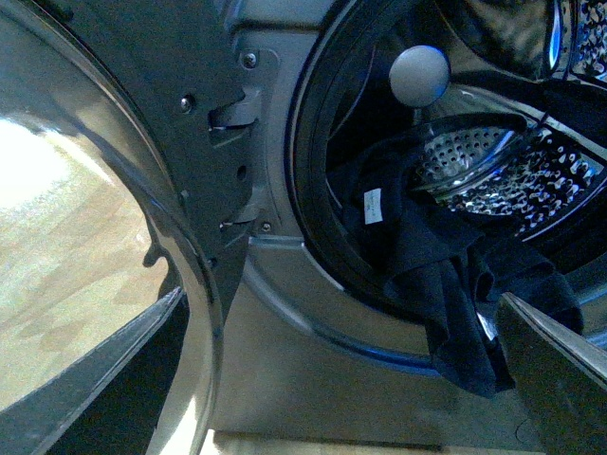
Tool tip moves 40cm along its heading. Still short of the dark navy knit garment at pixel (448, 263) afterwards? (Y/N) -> N.
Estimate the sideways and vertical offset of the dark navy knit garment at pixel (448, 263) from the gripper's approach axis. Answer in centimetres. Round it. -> The alignment correction needed for the dark navy knit garment at pixel (448, 263) in the gripper frame is 13cm right and 14cm down.
